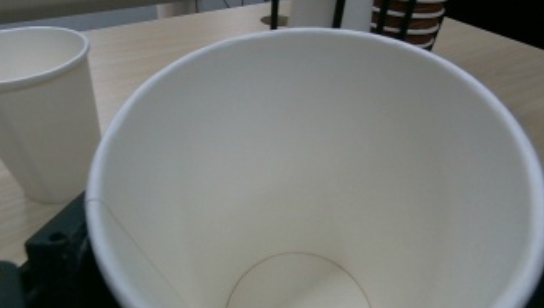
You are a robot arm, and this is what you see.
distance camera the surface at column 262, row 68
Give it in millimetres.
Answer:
The surface at column 262, row 68 sits about 103 millimetres away.
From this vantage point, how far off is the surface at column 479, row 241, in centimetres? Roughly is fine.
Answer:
Roughly 8 centimetres.
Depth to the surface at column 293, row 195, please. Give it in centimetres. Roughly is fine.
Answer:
Looks like 14 centimetres.
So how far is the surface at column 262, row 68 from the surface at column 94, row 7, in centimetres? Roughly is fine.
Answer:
168 centimetres or so.
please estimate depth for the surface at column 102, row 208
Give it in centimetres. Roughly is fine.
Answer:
I'd say 7 centimetres.
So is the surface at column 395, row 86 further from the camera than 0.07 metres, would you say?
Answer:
Yes
